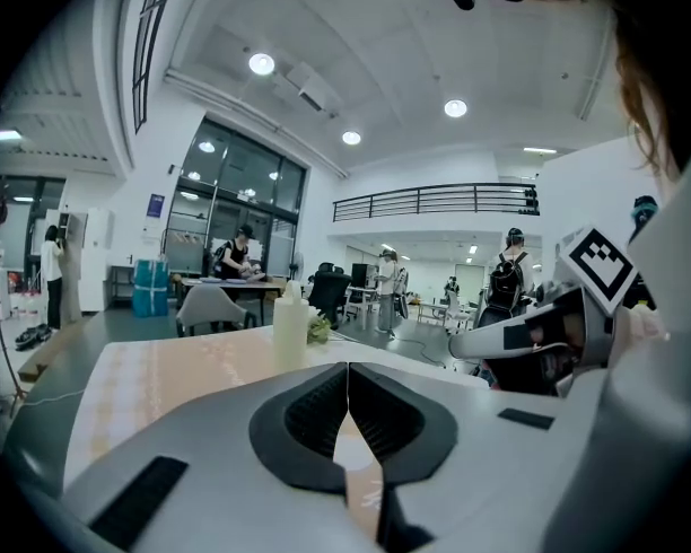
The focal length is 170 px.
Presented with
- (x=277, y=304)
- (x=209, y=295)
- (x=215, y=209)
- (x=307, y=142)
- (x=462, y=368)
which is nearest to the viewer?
(x=277, y=304)

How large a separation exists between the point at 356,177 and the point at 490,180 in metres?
4.271

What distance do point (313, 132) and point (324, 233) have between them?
3.367 meters

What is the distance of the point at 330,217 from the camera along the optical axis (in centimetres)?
606.6

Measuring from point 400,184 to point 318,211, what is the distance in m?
2.796

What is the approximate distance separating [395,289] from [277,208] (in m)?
4.111

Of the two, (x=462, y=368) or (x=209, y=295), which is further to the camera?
(x=462, y=368)

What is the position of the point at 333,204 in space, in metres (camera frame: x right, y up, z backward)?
(-0.445, 2.693, -6.121)

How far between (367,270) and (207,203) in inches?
155.64

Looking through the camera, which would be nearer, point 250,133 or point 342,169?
point 250,133

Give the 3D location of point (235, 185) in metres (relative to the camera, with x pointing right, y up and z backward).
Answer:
(-2.828, 2.351, -3.664)

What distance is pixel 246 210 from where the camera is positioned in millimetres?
3996

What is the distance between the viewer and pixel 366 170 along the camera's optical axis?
17.926ft

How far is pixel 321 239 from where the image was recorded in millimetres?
5868

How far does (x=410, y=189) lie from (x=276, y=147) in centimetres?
409.1

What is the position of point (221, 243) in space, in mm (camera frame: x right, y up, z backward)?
(-2998, 818, -3592)

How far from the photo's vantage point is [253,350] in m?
0.420

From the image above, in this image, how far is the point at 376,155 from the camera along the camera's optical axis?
4.970 meters

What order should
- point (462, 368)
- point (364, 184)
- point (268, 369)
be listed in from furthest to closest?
point (364, 184)
point (462, 368)
point (268, 369)

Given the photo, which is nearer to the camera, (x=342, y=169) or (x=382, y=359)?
(x=382, y=359)

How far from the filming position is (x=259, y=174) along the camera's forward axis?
4137 millimetres

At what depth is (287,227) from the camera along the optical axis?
5179 mm

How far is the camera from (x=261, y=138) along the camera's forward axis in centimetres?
364.7
